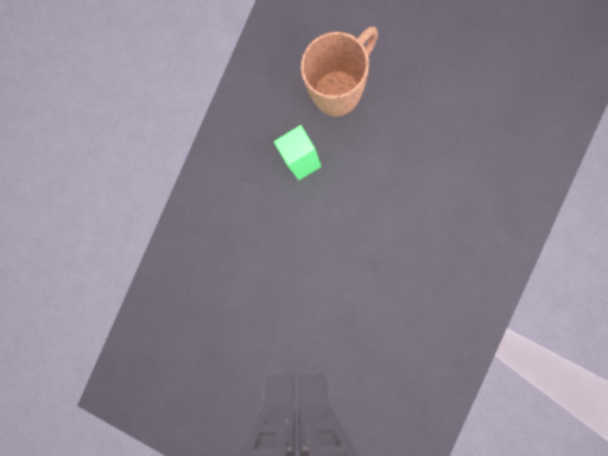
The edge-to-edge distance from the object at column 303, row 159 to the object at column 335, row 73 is 4.6 cm.
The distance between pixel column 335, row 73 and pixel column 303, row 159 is 16.8 cm.
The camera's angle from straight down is 7 deg.
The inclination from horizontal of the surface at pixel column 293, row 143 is 0 deg.
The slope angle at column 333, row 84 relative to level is 0 deg.
